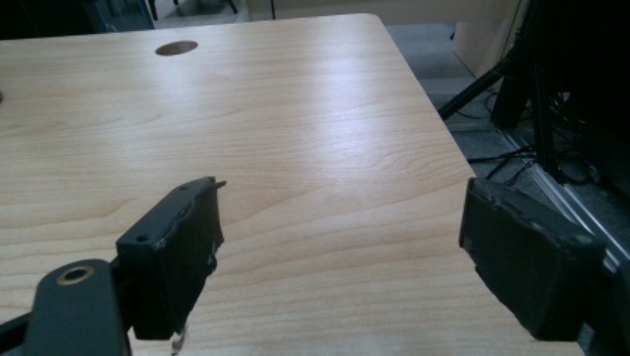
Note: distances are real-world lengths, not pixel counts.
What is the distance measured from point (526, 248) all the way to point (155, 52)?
41.9cm

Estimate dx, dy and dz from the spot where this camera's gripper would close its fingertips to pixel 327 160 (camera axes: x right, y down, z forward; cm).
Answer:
(0.0, -1.7, 9.0)

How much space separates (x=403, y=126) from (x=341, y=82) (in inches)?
3.36

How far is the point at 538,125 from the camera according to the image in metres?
1.065

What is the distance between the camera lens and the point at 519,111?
1.278m

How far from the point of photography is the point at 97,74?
33.5 centimetres

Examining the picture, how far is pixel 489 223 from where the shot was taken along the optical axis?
80 millimetres

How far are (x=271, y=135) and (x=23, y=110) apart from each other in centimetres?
23.4

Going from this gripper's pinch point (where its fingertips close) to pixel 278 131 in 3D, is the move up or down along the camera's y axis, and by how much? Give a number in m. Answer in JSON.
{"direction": "up", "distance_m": 0.040}

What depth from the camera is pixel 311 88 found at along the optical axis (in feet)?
0.921

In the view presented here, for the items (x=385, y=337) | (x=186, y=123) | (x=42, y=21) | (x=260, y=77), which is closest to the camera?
(x=385, y=337)

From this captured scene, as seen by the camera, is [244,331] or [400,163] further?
[400,163]

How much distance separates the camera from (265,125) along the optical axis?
0.239 meters

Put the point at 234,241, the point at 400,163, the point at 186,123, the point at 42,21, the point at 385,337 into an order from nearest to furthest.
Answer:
the point at 385,337 → the point at 234,241 → the point at 400,163 → the point at 186,123 → the point at 42,21

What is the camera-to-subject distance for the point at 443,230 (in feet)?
0.514

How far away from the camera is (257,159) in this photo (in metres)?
0.209

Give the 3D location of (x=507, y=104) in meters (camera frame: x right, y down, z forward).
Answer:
(0.765, -0.290, 1.270)

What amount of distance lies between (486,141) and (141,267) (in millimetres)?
1439

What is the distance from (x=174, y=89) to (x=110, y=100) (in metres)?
0.056

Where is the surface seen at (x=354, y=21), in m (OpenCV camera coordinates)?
(0.052, -0.203, 0.417)

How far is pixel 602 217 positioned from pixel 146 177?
123.2 centimetres

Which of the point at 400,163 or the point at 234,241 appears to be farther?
the point at 400,163

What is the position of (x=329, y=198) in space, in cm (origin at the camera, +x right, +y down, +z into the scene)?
(0.8, 1.1, 17.8)

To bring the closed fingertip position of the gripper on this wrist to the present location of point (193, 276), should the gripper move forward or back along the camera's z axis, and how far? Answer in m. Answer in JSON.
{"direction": "back", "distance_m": 0.035}

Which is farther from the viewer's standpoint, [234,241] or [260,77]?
[260,77]

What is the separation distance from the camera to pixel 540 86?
1060mm

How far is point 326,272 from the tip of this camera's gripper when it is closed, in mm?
47
